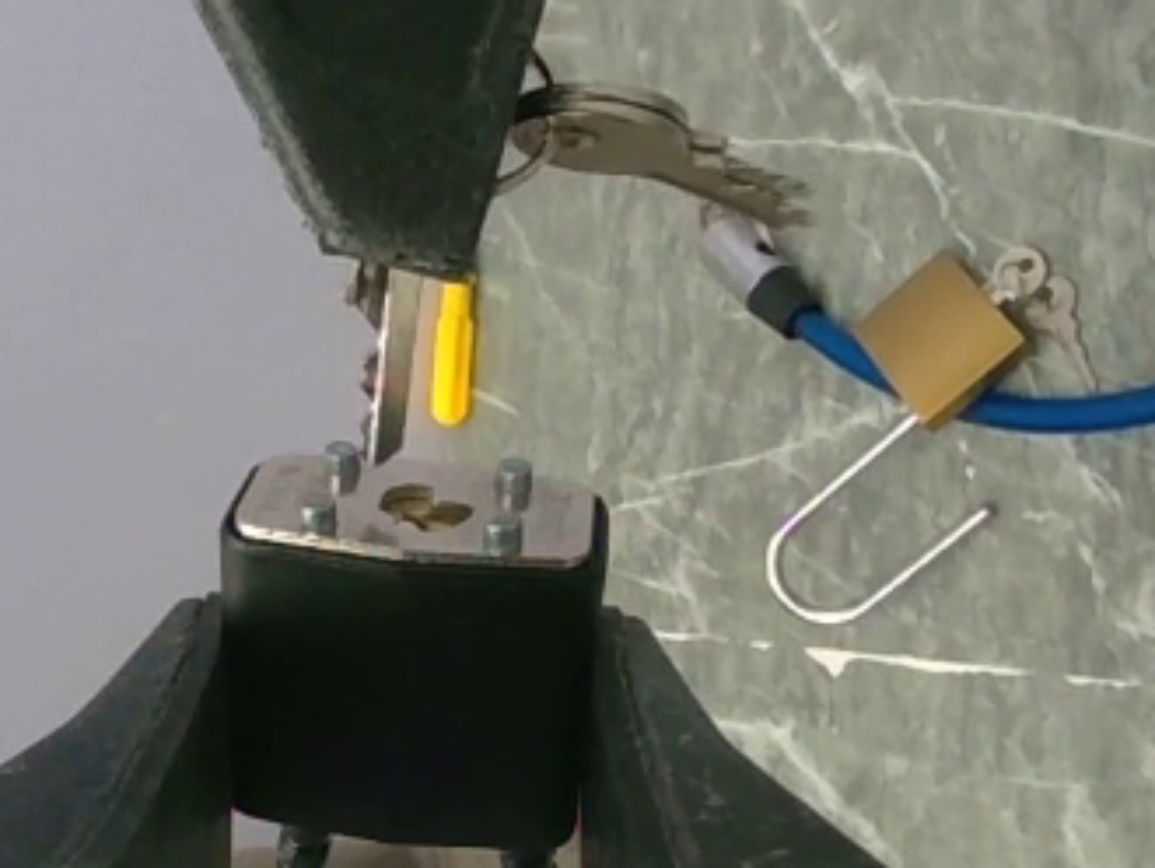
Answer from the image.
If the small key near <603, 131> were pushed straight toward the black lock, which way would it move from the camera's view, right or left?
Left.
Reading the picture upward from its lower edge, which comes last, the small key near <603, 131> or the black lock?
The small key.
Leave the rightmost of the two items and take the other. Which one gets taken, the small key near <603, 131> or the black lock?
The black lock.
Using screen coordinates where y increases downward, is the dy needed to move a cursor from the small key near <603, 131> to the black lock negative or positive?
Positive.
